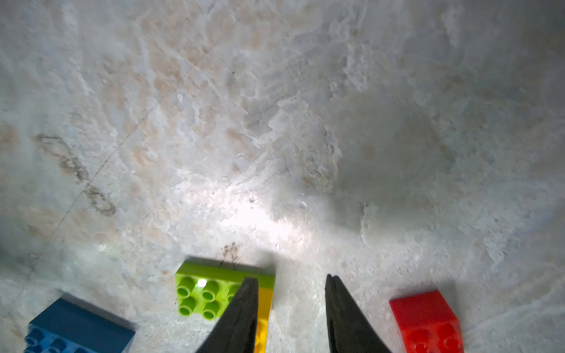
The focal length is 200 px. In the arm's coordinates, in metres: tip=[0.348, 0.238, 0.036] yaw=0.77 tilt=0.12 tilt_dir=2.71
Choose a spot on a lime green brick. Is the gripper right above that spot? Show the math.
Lime green brick: at (207, 300)
Going straight down, the gripper lands at: (289, 244)
Error right in the picture ~ -0.050 m
Error up in the picture ~ -0.032 m
Picture right, in the arm's axes = (cos(yaw), sin(yaw)) = (cos(0.77), sin(0.77)) = (0.718, 0.696)
Picture up, in the arm's axes = (-sin(yaw), cos(yaw)) = (-0.696, 0.718)
Move = error right * picture right + error up * picture up = -0.050 * (0.718, 0.696) + (-0.032) * (-0.696, 0.718) = (-0.014, -0.058) m
Goal = tip + move = (0.348, 0.238) + (-0.014, -0.058) = (0.334, 0.180) m
Distance to move = sqrt((-0.014)**2 + (-0.058)**2) = 0.060 m
Lined up (within 0.02 m)? 0.060 >= 0.02, so no
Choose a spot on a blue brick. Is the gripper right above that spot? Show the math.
Blue brick: at (65, 330)
Going straight down, the gripper lands at: (289, 244)
Error right in the picture ~ -0.161 m
Error up in the picture ~ -0.070 m
Picture right, in the arm's axes = (cos(yaw), sin(yaw)) = (cos(0.77), sin(0.77)) = (0.718, 0.696)
Picture up, in the arm's axes = (-sin(yaw), cos(yaw)) = (-0.696, 0.718)
Move = error right * picture right + error up * picture up = -0.161 * (0.718, 0.696) + (-0.070) * (-0.696, 0.718) = (-0.067, -0.162) m
Goal = tip + move = (0.348, 0.238) + (-0.067, -0.162) = (0.281, 0.076) m
Distance to move = sqrt((-0.067)**2 + (-0.162)**2) = 0.175 m
Lined up (within 0.02 m)? 0.175 >= 0.02, so no
